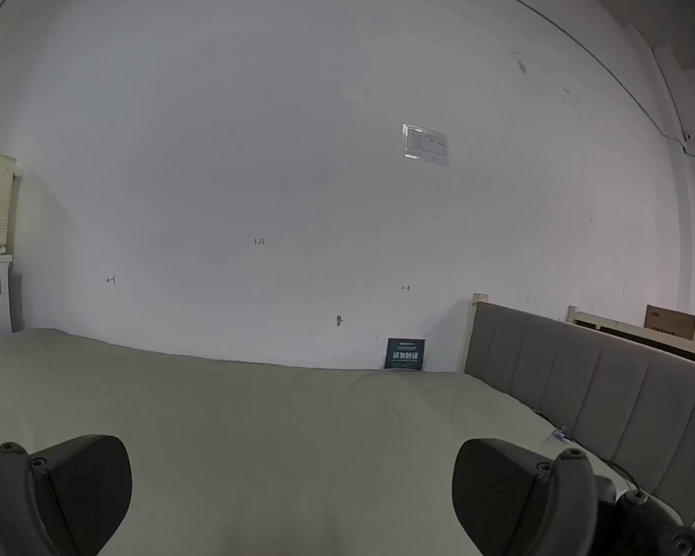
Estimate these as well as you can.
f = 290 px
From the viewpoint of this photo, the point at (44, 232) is 80.6 centimetres away.
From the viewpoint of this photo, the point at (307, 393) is 81.0 centimetres away.
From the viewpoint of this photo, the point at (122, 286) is 92.8 centimetres away.
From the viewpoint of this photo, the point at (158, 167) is 93.6 centimetres away.
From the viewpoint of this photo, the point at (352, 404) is 78.0 centimetres away.
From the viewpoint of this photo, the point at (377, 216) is 115.1 centimetres away.
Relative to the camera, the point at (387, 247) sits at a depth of 116.8 centimetres.
